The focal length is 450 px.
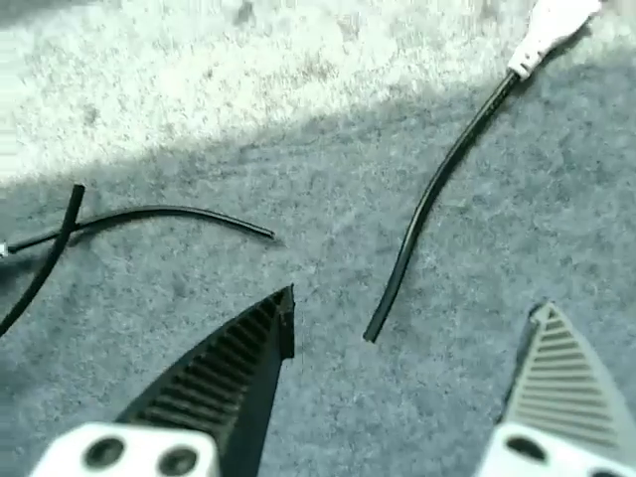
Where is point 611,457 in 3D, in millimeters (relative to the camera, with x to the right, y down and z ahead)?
(48, 35, 72)

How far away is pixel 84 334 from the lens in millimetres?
221

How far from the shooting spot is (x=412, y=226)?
0.648 feet

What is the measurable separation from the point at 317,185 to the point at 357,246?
0.03m

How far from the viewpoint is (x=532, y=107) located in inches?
7.54

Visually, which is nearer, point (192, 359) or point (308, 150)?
point (192, 359)

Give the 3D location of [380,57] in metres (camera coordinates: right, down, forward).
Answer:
(0.027, -0.080, 0.197)

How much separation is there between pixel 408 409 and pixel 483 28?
0.562 ft

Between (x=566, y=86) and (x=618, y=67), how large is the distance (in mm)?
22

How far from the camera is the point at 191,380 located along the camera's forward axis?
0.09 metres

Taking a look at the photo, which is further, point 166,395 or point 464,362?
point 464,362

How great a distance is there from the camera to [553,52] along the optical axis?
0.19 m

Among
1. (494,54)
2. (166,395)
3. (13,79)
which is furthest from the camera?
(13,79)

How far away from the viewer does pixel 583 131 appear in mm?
190

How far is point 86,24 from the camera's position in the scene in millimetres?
209

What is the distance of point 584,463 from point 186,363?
75mm

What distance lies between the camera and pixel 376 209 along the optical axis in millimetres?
201

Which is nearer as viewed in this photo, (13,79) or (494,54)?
(494,54)

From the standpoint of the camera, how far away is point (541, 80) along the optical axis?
0.625 ft

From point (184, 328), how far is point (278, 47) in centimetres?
13.7

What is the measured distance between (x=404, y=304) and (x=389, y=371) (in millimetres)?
32

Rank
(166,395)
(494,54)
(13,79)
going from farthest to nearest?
1. (13,79)
2. (494,54)
3. (166,395)

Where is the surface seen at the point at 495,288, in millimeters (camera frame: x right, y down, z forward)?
(78, 22, 199)
